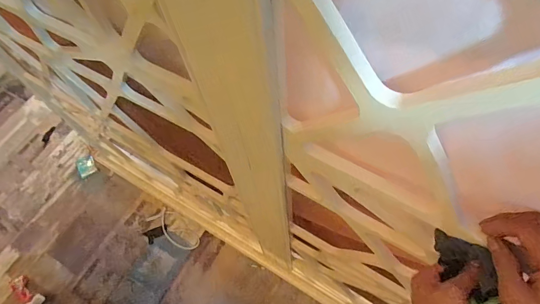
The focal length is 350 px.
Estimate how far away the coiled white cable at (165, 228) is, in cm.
143.5
